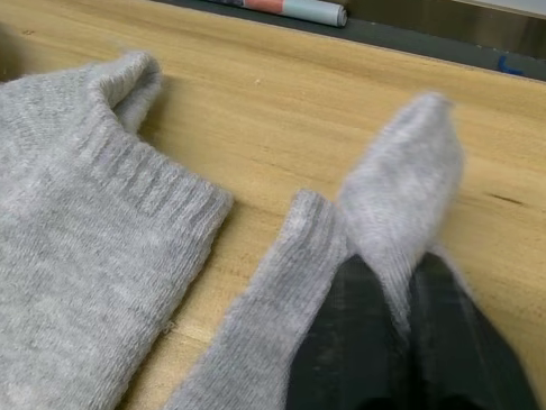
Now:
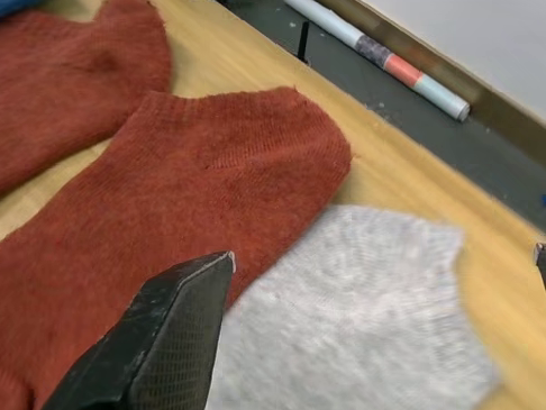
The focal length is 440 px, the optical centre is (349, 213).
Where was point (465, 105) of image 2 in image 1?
[339, 7]
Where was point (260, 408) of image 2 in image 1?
out of view
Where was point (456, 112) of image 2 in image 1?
[333, 19]
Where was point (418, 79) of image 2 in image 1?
[283, 1]
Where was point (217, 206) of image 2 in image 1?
out of view
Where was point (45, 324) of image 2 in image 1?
out of view
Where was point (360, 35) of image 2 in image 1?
out of view
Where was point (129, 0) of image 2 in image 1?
out of view
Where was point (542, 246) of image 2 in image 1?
on the gripper
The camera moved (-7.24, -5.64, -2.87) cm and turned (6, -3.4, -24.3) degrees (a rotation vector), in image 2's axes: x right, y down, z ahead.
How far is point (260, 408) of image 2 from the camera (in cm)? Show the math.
Same point in image 1: out of view, so can't triangulate
Depth ≈ 14.4 cm
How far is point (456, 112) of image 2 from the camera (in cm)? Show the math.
Same point in image 1: (333, 19)
Lens distortion: small
Without the rotation = (333, 19) rotated by (-6, 3.4, 24.3) degrees = (428, 85)
Disparity in x = 428 − 456 = -28 px
Pixels from centre = 428 − 349 = 79 px
Depth = (focal length × move right − pixels from centre × move ahead) / disparity = (440 × (-7.24) − 79 × (-2.87)) / (-28) = (-3185.6 − (-226.73)) / (-28) = -2958.87 / (-28) = 105.7 cm
